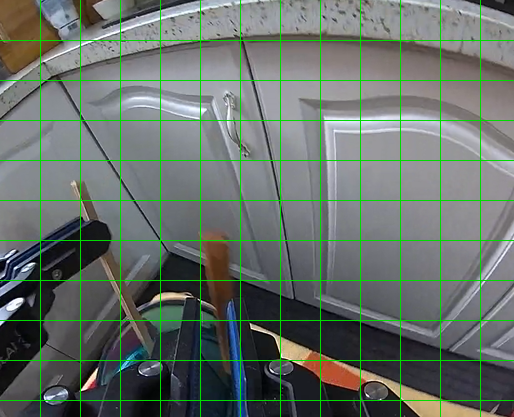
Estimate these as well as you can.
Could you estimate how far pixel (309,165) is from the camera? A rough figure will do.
425 millimetres.
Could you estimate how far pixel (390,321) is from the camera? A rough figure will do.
628 millimetres.
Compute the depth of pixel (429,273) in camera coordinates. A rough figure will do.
456 millimetres.
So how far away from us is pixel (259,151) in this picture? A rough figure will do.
447 millimetres.
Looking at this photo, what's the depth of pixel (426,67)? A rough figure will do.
244 millimetres.
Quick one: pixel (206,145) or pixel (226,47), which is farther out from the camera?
Pixel (206,145).
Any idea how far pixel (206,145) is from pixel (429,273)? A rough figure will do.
432 millimetres.
